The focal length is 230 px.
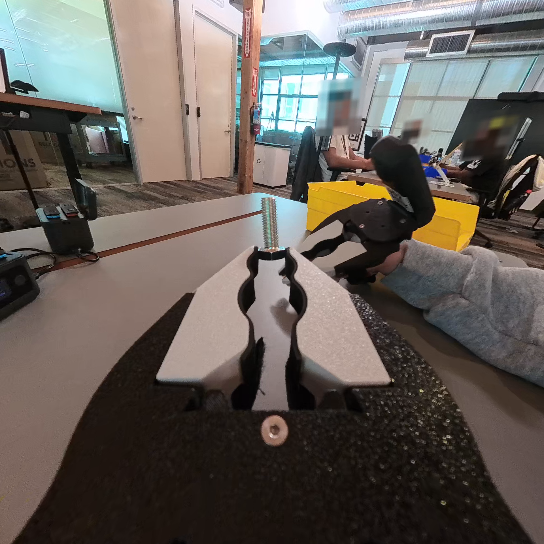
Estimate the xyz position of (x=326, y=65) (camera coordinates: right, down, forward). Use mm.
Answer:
(1111, -4182, 4624)

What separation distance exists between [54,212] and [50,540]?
0.40 metres

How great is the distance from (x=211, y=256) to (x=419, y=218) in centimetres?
29.2

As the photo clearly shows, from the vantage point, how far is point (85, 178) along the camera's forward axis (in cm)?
343.8

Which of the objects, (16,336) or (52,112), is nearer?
(16,336)

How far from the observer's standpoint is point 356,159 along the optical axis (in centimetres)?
224.4

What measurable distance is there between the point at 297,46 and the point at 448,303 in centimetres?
577.9

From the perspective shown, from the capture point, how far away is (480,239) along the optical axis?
292.1cm

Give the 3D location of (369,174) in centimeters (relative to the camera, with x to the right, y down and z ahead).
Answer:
(80.2, -79.7, 186.9)

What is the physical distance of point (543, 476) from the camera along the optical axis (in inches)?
5.96

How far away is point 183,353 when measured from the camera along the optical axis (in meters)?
0.07

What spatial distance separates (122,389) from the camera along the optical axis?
6.1cm

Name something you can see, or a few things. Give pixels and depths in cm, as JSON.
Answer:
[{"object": "worktop", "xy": [118, 294], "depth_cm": 26.3}, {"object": "bolt", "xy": [270, 226], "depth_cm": 13.4}]

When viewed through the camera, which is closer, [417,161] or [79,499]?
[79,499]

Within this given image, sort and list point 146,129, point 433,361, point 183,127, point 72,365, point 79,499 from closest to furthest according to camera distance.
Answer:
1. point 79,499
2. point 72,365
3. point 433,361
4. point 146,129
5. point 183,127

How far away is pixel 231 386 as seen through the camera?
71mm

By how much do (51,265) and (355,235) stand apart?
38.8cm

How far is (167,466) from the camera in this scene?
4.5 cm
